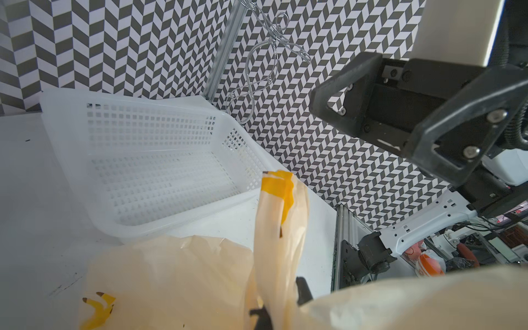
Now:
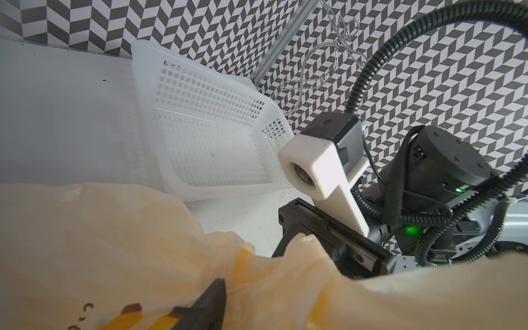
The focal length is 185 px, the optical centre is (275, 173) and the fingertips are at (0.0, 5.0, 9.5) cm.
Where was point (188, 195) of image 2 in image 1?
[139, 235]
